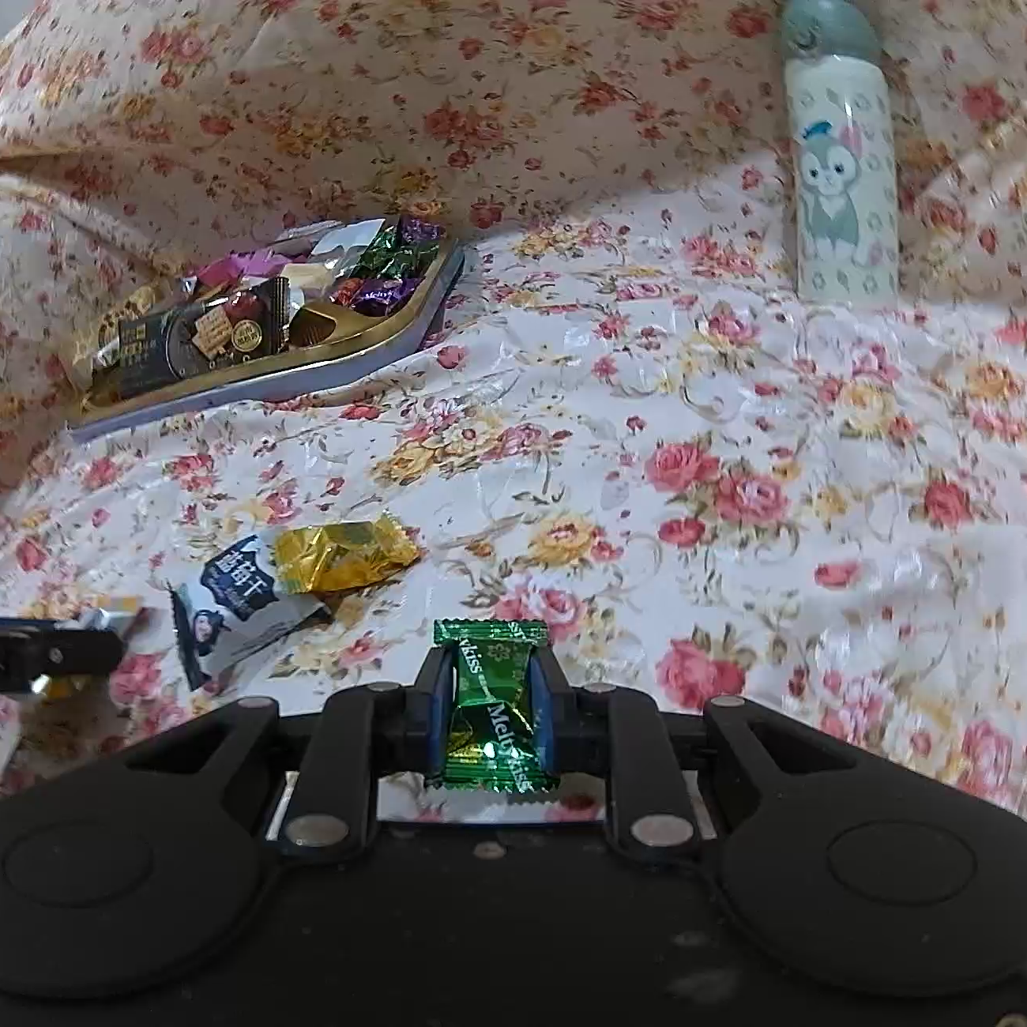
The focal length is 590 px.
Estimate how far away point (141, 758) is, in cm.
6.6
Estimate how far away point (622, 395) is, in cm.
25.6
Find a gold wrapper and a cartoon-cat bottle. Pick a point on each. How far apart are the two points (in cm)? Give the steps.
Gold wrapper: pixel (325, 558), depth ~ 20.1 cm
Cartoon-cat bottle: pixel (834, 84), depth ~ 21.3 cm
Offset across the image ~ 34.7 cm
Depth offset = 21.3 - 20.1 = 1.2 cm
Total distance = sqrt(offset across the image**2 + depth offset**2) = sqrt(34.7**2 + 1.2**2) = 34.7 cm
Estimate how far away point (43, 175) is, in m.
0.359
